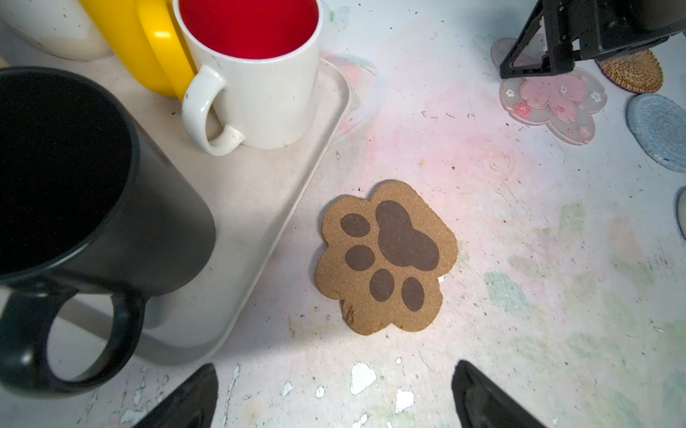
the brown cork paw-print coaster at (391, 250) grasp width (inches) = 4.7
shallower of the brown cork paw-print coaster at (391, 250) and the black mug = black mug
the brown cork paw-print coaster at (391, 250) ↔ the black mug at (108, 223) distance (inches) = 6.9
